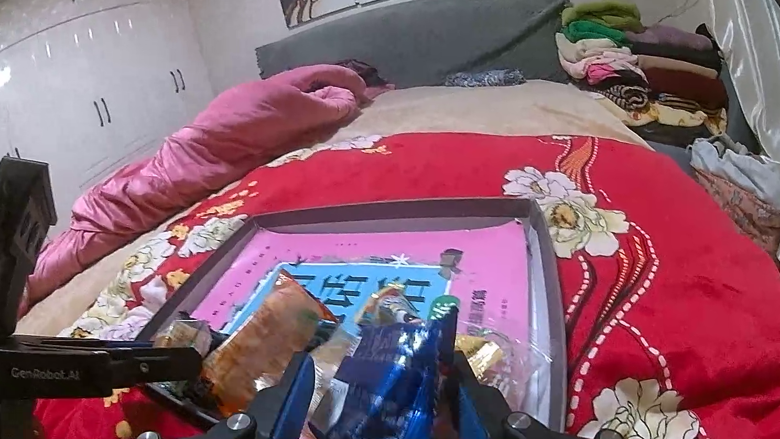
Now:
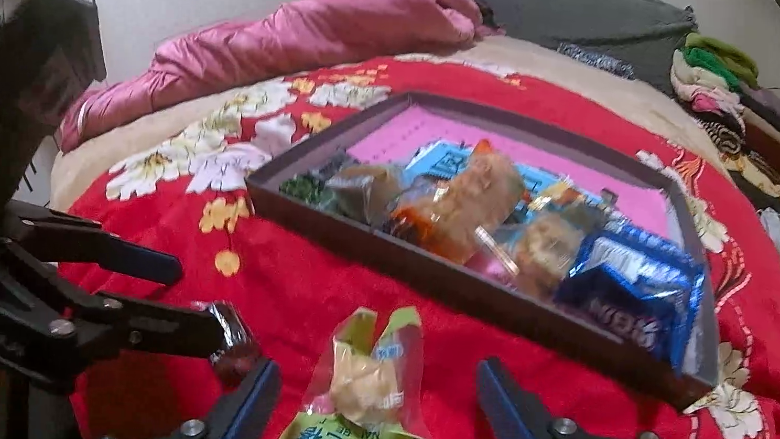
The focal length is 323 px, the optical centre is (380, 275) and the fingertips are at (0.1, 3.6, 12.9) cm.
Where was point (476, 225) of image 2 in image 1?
[256, 376]
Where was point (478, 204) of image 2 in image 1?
[258, 354]
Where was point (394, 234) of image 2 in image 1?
[200, 404]
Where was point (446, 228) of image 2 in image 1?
[225, 388]
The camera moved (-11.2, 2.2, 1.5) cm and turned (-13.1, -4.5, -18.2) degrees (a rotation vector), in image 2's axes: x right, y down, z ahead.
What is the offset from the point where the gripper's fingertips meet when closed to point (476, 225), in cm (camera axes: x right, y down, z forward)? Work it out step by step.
Match in image 1: (256, 376)
Lens distortion: too large to triangulate
Estimated depth: about 16.1 cm
Right of the camera: about 5.0 cm
Down from the camera: about -2.6 cm
Offset = (right, down, depth) - fingertips = (5.0, -2.6, 16.1) - (0.1, 3.6, 12.9) = (4.9, -6.2, 3.2) cm
Between the fingers? no
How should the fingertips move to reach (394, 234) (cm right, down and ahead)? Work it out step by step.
Match in image 1: (200, 404)
Lens distortion: too large to triangulate
Estimated depth: about 15.9 cm
Right of the camera = (x - centre x) * depth / focal length = (394 - 380) * 15.9 / 323 = 0.7 cm
Down from the camera = (y - centre y) * depth / focal length = (234 - 275) * 15.9 / 323 = -2.0 cm
Offset = (right, down, depth) - fingertips = (0.7, -2.0, 15.9) - (0.1, 3.6, 12.9) = (0.6, -5.6, 3.0) cm
Between the fingers? no
